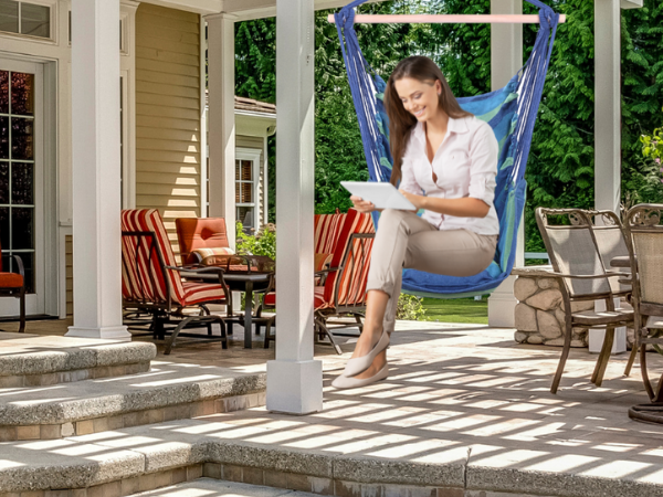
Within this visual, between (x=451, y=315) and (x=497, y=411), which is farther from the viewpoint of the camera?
(x=451, y=315)

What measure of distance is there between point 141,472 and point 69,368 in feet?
4.11

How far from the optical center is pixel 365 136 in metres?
5.80

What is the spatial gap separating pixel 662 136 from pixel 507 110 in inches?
131

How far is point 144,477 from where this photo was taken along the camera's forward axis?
3906 mm

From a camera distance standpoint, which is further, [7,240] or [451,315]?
[451,315]

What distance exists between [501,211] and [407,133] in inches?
28.3

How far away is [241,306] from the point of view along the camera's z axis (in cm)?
1004

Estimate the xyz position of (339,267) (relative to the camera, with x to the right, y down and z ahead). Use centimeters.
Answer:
(6, 14, 700)

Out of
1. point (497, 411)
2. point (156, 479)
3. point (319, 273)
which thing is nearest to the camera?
point (156, 479)

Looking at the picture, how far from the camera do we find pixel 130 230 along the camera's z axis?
752 centimetres

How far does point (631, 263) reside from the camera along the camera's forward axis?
4506 millimetres

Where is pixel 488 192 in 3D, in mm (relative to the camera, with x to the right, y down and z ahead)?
(901, -320, 5662)

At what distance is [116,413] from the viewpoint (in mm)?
4461

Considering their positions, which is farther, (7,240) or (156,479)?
(7,240)

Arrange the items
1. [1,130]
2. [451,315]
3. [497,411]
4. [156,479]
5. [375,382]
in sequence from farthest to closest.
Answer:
[451,315] → [1,130] → [375,382] → [497,411] → [156,479]

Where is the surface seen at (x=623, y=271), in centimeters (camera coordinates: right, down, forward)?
(191, 15, 640)

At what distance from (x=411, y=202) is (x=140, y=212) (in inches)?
112

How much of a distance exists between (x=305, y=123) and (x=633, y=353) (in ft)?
6.77

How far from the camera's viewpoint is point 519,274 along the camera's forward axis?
749 centimetres

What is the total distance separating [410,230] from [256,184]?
1019 cm

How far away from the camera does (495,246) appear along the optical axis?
18.6 ft

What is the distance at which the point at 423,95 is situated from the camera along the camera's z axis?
19.0 feet
